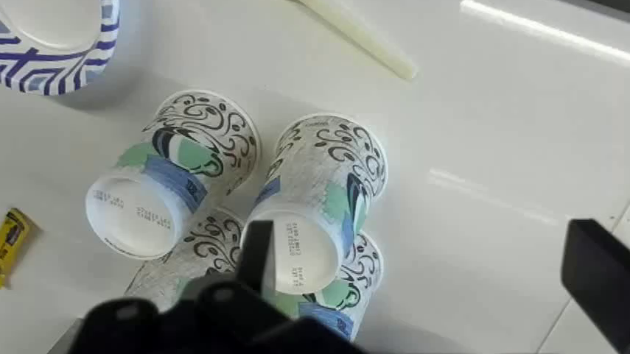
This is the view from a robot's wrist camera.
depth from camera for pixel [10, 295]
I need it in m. 0.571 metres.
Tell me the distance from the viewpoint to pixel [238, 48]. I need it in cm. 38.3 centimetres.
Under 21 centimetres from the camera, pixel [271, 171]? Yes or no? No.
